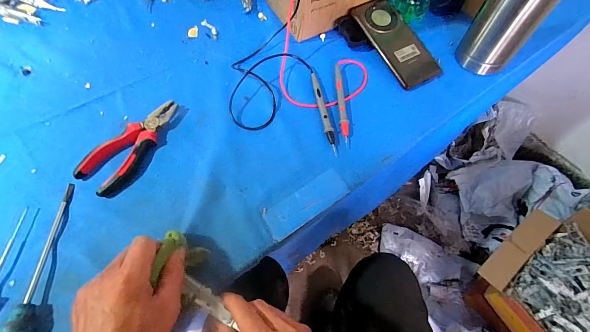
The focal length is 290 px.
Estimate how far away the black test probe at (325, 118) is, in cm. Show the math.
Opposite edges: (311, 72), (337, 155)
Actual span parallel to the image plane ≈ 12.9 cm
Apparent span = √((337 - 311)² + (155 - 72)²) = 87 px
Distance = focal length · actual span / apparent span = 290 · 12.9 / 87 = 43.0 cm
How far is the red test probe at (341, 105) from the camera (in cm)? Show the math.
Opposite edges: (338, 63), (346, 145)
Actual span parallel to the image plane ≈ 12.5 cm
Apparent span = √((346 - 338)² + (145 - 63)²) = 82 px
Distance = focal length · actual span / apparent span = 290 · 12.5 / 82 = 44.2 cm
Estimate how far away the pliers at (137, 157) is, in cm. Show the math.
Opposite edges: (75, 178), (176, 103)
Actual span parallel to the image plane ≈ 17.8 cm
Apparent span = √((176 - 75)² + (178 - 103)²) = 126 px
Distance = focal length · actual span / apparent span = 290 · 17.8 / 126 = 41.0 cm
